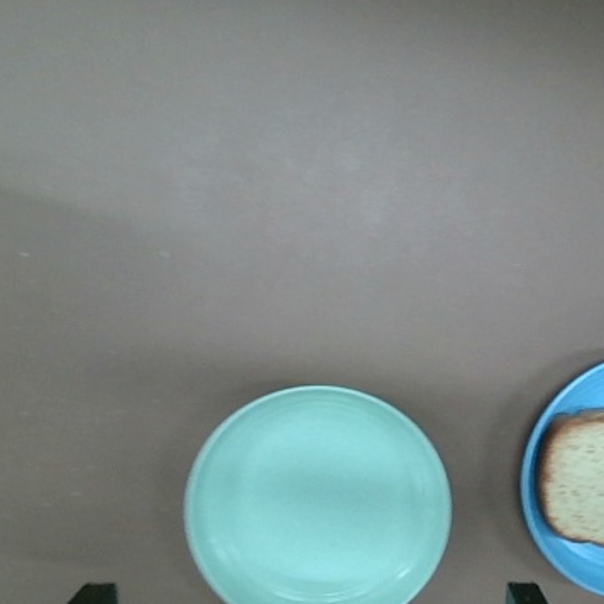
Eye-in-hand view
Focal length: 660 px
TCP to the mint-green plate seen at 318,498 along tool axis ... 0.346 meters
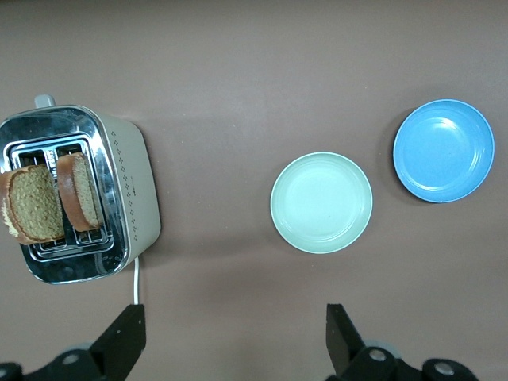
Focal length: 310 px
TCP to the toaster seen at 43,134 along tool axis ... 0.260 meters
